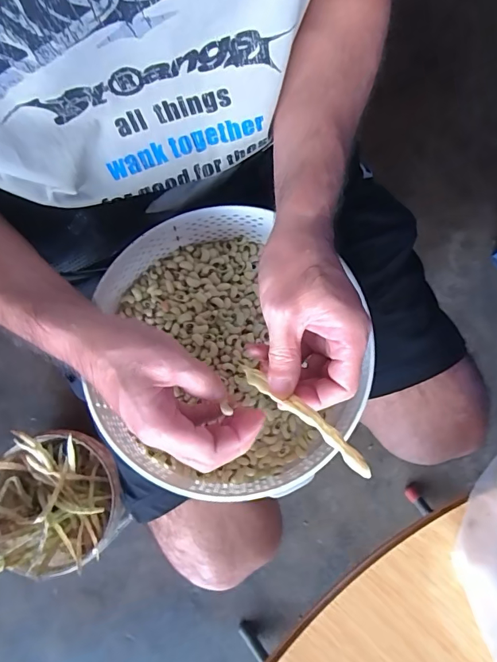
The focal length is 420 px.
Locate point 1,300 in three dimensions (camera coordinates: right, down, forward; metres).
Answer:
(-0.168, -0.021, 0.288)

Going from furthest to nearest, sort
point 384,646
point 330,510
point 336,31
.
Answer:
1. point 330,510
2. point 336,31
3. point 384,646

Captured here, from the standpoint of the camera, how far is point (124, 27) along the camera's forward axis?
252mm

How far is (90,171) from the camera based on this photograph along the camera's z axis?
0.337 meters

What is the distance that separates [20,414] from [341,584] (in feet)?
2.406

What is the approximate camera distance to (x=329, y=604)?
0.963ft

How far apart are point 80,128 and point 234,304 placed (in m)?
0.186

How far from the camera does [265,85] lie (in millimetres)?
312

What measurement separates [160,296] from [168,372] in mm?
142

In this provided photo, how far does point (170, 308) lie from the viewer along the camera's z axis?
0.387 meters

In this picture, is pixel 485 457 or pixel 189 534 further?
pixel 485 457

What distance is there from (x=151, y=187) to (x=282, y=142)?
11.5 centimetres

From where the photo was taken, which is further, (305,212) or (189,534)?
(189,534)

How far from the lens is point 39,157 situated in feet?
0.976

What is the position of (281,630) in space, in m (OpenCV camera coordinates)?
(0.056, 0.508, 0.720)

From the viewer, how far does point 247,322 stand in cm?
39.1

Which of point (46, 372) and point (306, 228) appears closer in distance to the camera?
point (306, 228)

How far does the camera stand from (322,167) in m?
0.297

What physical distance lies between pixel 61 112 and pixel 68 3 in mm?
84

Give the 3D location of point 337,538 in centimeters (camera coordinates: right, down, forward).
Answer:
(16.4, 38.5, 78.7)

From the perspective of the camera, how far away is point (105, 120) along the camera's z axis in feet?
1.046

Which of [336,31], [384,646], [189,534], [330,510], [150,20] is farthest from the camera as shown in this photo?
[330,510]

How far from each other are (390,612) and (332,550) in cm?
51.8
